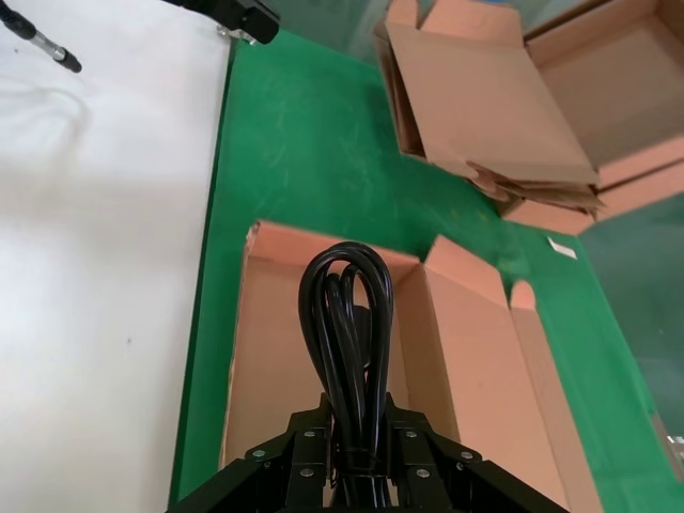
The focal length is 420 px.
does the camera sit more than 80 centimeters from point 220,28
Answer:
No
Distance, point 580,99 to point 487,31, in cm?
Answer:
16.7 centimeters
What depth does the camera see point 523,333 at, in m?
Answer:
0.518 meters
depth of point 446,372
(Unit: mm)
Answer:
374 millimeters
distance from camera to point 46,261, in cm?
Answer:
34.1 centimeters
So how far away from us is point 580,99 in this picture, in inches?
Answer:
23.5 inches
